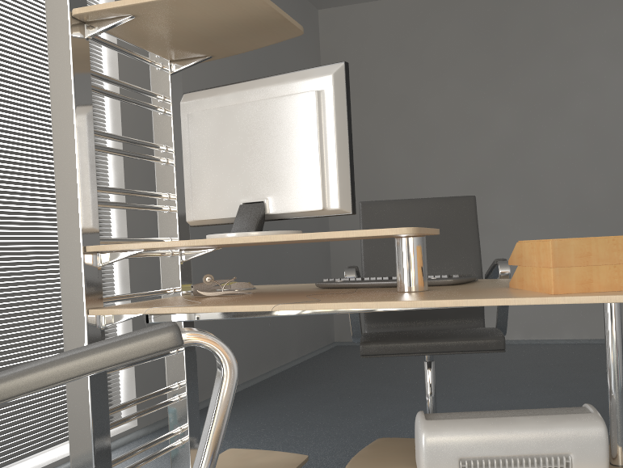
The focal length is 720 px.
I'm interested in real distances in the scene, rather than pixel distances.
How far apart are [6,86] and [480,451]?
2.31 metres

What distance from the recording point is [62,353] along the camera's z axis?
64 cm

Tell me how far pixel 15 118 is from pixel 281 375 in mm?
2658

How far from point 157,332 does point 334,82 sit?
121 centimetres

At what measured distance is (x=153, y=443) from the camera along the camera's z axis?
6.88 feet

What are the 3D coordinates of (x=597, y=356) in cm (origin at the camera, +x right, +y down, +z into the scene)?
(203, 87, 497)

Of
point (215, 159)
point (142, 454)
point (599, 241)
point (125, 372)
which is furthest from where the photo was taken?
point (125, 372)

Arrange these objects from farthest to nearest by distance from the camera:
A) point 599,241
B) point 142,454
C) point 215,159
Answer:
point 142,454 → point 215,159 → point 599,241

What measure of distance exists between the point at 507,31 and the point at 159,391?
479cm

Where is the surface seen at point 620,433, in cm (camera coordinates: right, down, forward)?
(76, 49, 171)

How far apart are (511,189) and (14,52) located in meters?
4.09

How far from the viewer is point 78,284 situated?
1812 mm

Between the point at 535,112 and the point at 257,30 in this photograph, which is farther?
the point at 535,112

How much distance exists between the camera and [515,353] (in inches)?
210

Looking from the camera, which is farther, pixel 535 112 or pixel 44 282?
pixel 535 112

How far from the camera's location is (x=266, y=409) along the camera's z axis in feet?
12.8

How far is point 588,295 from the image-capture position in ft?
4.64

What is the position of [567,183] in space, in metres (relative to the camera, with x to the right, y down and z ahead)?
(2.07, -0.41, 5.72)

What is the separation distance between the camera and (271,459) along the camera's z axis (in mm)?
2454

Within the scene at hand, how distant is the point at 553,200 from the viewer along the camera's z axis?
576 centimetres

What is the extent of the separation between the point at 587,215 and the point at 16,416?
177 inches

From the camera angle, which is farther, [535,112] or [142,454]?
[535,112]

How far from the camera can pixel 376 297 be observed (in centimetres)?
166
